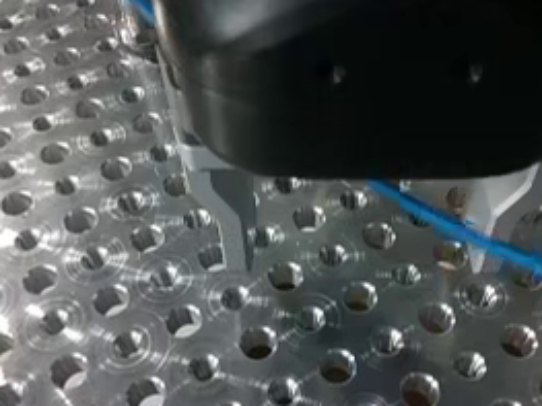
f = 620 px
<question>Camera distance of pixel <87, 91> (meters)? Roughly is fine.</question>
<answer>0.21 meters</answer>
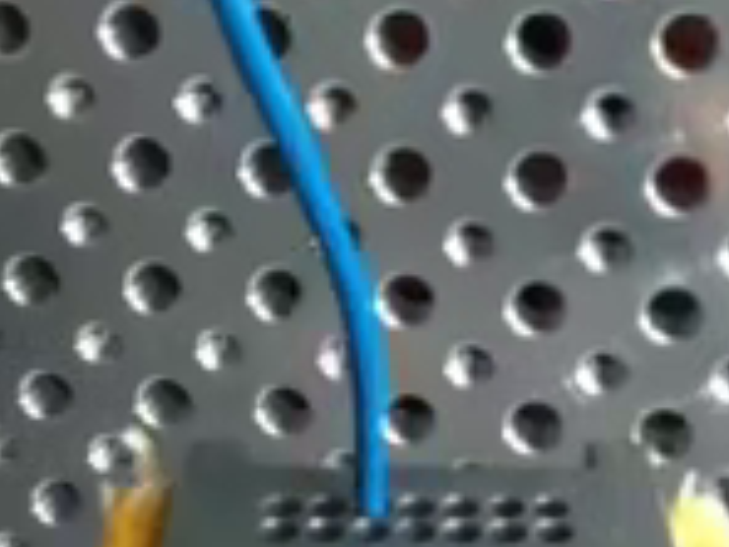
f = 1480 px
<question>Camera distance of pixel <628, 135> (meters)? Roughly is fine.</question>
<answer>0.21 meters</answer>
